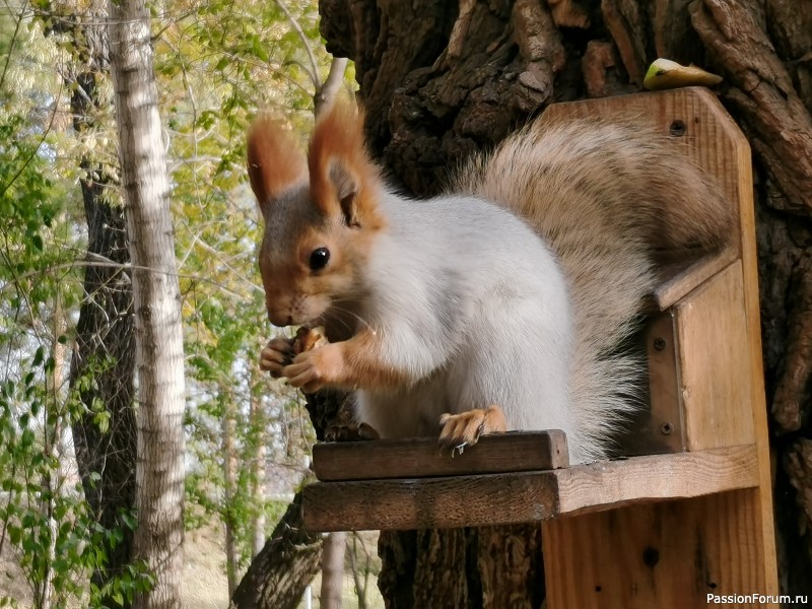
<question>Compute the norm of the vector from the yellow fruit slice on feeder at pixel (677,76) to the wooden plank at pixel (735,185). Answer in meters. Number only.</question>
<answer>0.08</answer>
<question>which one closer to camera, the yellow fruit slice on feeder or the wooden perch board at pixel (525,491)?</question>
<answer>wooden perch board</answer>
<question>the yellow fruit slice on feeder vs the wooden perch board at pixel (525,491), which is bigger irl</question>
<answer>wooden perch board</answer>
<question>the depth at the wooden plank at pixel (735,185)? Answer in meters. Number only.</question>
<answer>0.96</answer>
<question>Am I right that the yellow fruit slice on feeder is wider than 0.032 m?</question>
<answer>No</answer>
